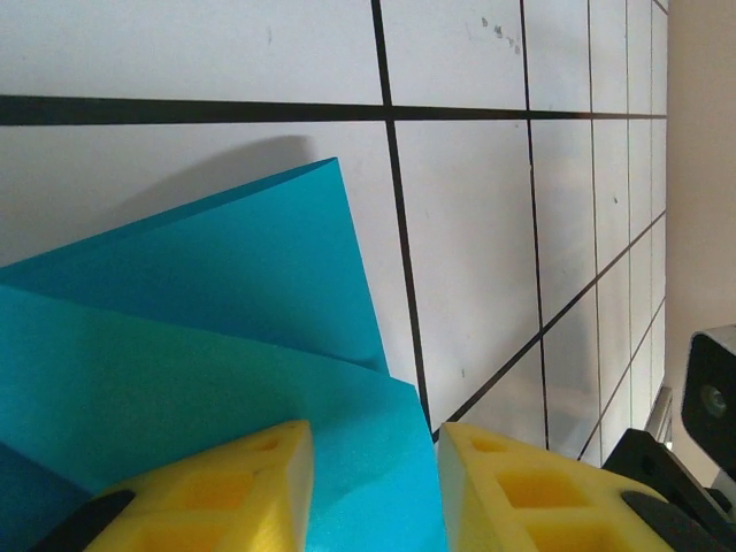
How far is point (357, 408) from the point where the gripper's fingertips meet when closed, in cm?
0.9

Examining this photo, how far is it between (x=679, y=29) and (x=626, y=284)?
0.34 meters

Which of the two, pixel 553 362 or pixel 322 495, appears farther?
pixel 553 362

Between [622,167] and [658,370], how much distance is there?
0.964 ft

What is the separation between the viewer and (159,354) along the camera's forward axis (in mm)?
72

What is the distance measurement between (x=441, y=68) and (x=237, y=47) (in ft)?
0.25

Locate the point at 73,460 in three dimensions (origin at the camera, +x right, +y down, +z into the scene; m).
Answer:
(-0.042, 0.026, 0.064)

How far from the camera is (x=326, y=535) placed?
9.7 centimetres

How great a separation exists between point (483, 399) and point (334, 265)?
0.343 feet

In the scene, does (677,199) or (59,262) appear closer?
(59,262)

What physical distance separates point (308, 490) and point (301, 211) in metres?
0.06

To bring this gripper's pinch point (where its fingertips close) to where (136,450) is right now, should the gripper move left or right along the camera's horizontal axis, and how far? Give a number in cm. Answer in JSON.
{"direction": "left", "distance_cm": 3.7}

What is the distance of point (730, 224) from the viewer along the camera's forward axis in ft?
1.68

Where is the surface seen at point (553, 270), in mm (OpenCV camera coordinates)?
(95, -4, 228)

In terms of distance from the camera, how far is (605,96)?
292mm

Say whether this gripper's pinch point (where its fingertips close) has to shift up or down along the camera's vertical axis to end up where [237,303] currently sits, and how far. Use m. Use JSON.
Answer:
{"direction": "up", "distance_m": 0.030}

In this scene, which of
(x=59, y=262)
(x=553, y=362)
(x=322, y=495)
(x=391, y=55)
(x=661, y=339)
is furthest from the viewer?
(x=661, y=339)

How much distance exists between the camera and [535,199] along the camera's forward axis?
0.21m

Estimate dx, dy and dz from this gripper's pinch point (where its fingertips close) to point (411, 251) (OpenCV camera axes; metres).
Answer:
(0.012, -0.042, 0.039)

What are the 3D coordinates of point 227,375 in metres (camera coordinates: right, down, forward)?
(-0.025, 0.017, 0.080)

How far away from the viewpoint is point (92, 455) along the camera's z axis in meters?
0.07

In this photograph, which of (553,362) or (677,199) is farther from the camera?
(677,199)

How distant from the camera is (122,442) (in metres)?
0.07

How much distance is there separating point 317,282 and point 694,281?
0.61 metres

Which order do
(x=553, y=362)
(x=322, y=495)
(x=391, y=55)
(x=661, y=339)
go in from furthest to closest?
(x=661, y=339), (x=553, y=362), (x=391, y=55), (x=322, y=495)

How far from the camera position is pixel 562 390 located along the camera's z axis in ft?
0.81

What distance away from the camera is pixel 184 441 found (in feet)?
0.25
